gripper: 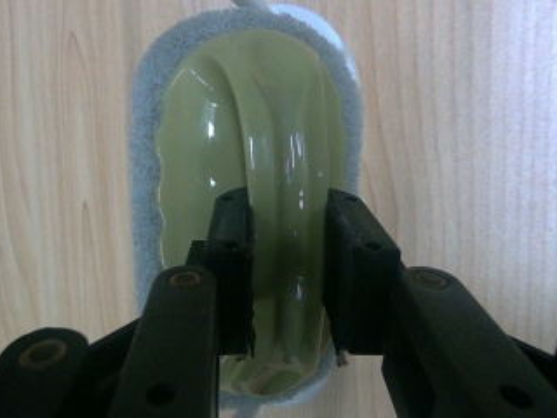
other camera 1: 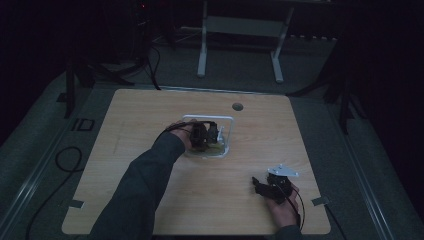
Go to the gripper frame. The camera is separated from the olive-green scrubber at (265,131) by 96 millimeters.
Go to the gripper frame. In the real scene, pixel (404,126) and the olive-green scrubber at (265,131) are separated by 89 millimeters, point to point.
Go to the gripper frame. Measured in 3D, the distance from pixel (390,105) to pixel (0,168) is 241 millimeters.
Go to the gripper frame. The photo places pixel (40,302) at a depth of 236 millimeters.
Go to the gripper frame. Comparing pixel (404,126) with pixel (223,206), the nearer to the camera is pixel (223,206).
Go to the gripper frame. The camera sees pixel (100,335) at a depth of 223 millimeters.
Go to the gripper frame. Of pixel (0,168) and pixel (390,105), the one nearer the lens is pixel (390,105).
